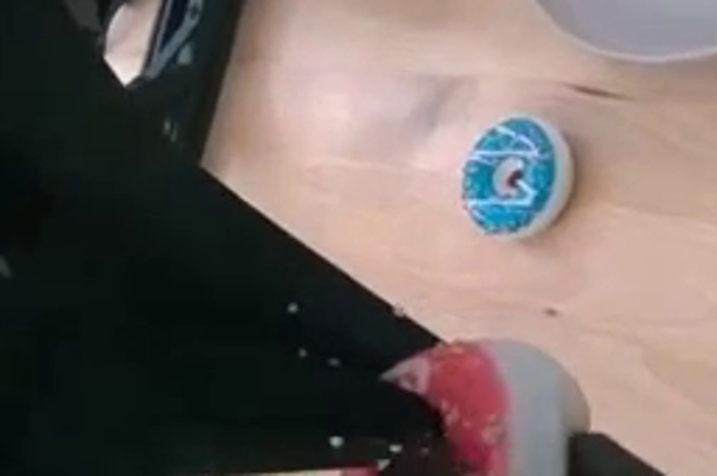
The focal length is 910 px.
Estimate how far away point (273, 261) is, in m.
0.119
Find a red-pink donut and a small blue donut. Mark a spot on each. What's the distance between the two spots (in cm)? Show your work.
Red-pink donut: pixel (499, 387), depth ≈ 11.0 cm
Small blue donut: pixel (516, 163), depth ≈ 36.1 cm
Gap across the image ≈ 7.1 cm
Depth gap = 36.1 − 11.0 = 25.1 cm
Distance = √(gap across the image² + depth gap²) = √(7.1² + 25.1²) = 26.1 cm
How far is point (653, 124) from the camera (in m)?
0.337
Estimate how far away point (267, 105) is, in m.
0.529
